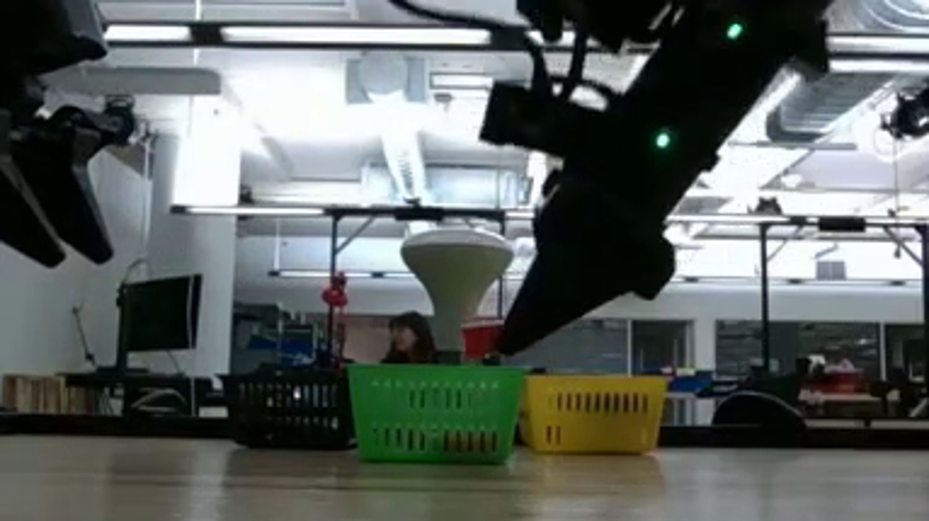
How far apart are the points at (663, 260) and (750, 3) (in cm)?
13.7
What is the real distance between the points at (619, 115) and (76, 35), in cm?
27.6
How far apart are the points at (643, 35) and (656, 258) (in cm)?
13.3
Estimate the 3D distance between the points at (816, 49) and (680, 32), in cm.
6.3
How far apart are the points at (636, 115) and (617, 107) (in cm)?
1.0
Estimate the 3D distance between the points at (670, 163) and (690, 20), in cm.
6.8
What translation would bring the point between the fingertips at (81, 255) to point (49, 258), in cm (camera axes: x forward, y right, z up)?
-2.5, -0.4, -0.4
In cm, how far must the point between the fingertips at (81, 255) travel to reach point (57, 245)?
2.6
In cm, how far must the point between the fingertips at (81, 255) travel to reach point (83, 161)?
6.9
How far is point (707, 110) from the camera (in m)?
0.378
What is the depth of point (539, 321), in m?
0.419
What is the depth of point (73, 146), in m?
0.440
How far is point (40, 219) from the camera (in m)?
0.387
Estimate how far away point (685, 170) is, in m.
0.391
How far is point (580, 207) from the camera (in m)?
0.330
